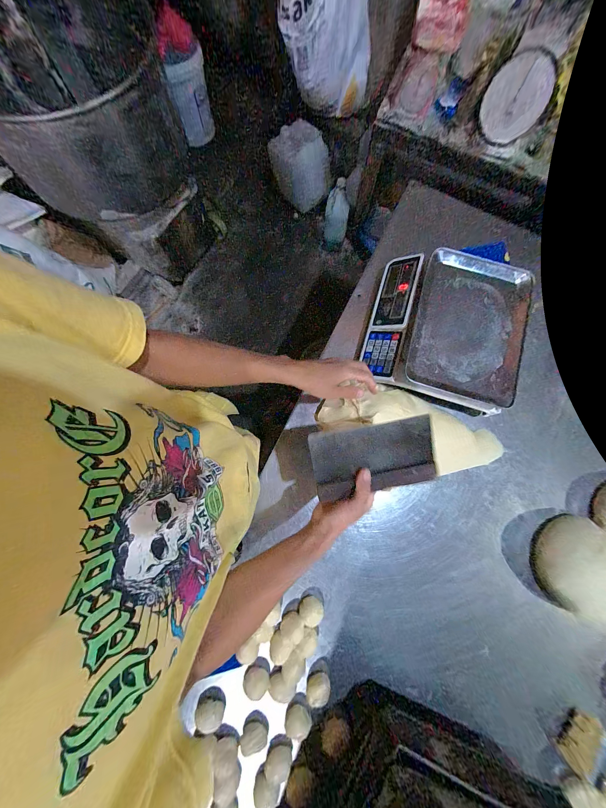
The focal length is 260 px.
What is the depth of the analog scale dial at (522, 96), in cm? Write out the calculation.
Opposite edges: (542, 49), (494, 145)
Actual size ≈ 31.8 cm
Size in pixels = √((542 - 494)² + (145 - 49)²) = 107 px
Distance = focal length · actual size / size in pixels = 260 · 31.8 / 107 = 77.3 cm
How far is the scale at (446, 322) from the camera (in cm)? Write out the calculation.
Opposite edges: (373, 304), (524, 347)
Actual size ≈ 35.0 cm
Size in pixels = √((524 - 373)² + (347 - 304)²) = 157 px
Distance = focal length · actual size / size in pixels = 260 · 35.0 / 157 = 58.0 cm
